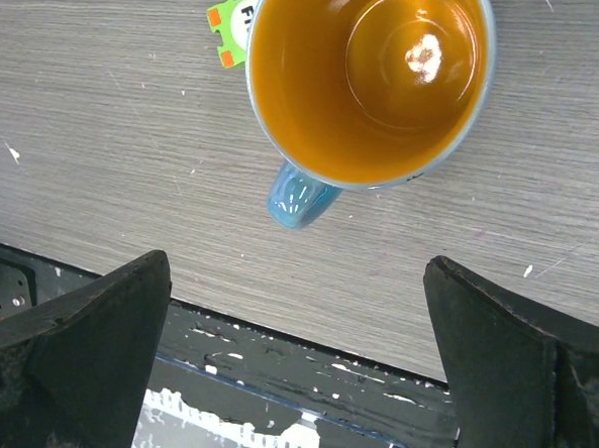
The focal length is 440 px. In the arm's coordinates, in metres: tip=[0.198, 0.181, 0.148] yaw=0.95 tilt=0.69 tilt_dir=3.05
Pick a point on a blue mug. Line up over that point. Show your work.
Blue mug: at (374, 46)
Where the gripper would land: (384, 179)
Gap right in the image ≈ -0.006 m
Gap up in the image ≈ 0.078 m
Image right, in the arm's axes = (cos(yaw), sin(yaw)) = (cos(0.95), sin(0.95)) = (0.582, 0.813)
Image up, in the arm's axes = (-sin(yaw), cos(yaw)) = (-0.813, 0.582)
Move = gap right × image right + gap up × image up = -0.006 × (0.582, 0.813) + 0.078 × (-0.813, 0.582) = (-0.067, 0.041) m
New position = tip + move = (0.198, 0.181) + (-0.067, 0.041) = (0.131, 0.222) m
Distance to move = √((-0.067)² + 0.041²) = 0.079 m
Already lined up (within 0.02 m)? 0.079 ≥ 0.02, so no
